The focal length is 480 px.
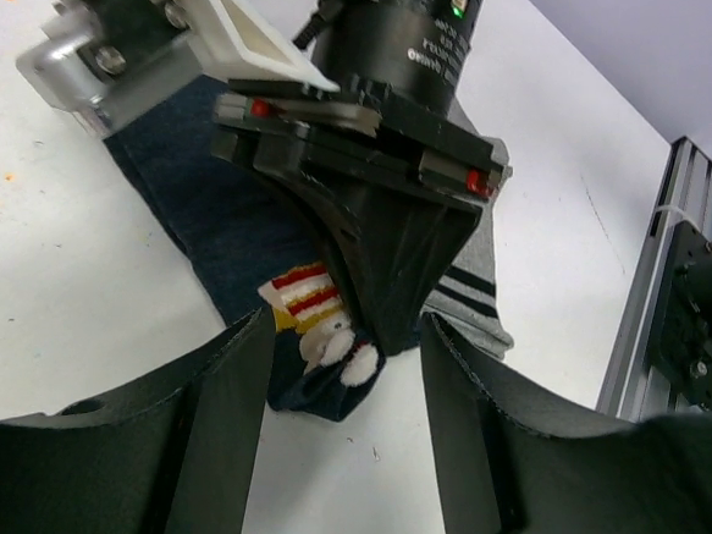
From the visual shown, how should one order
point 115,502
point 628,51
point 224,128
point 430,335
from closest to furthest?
point 115,502
point 430,335
point 224,128
point 628,51

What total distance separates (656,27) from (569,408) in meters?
0.631

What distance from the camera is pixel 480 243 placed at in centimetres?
32.0

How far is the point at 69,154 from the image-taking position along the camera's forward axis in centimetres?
22.4

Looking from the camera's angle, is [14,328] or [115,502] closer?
[115,502]

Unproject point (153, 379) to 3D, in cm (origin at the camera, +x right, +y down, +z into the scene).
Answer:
(-3.8, 2.1, 9.1)

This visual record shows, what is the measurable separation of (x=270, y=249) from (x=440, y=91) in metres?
0.112

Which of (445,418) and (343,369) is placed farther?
(343,369)

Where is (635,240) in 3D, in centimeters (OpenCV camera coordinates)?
(25.5, -2.5, 42.8)

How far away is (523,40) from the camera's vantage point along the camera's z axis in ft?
1.652

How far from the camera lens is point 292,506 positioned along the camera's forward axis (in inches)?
7.90

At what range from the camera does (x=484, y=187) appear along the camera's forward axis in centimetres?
19.0

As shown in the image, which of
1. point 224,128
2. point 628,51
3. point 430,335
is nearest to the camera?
point 430,335

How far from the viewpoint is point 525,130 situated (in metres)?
0.424

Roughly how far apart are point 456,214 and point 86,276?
15.9 cm

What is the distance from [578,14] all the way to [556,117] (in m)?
0.207

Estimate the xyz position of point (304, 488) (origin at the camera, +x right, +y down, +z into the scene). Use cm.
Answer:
(-2.2, 9.5, 20.6)

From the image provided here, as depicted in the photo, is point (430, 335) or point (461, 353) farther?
point (430, 335)

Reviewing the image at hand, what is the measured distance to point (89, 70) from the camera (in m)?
0.112

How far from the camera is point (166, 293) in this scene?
216 mm

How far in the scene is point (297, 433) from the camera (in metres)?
0.215

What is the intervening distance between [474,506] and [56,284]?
7.43 inches

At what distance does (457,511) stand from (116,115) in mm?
120
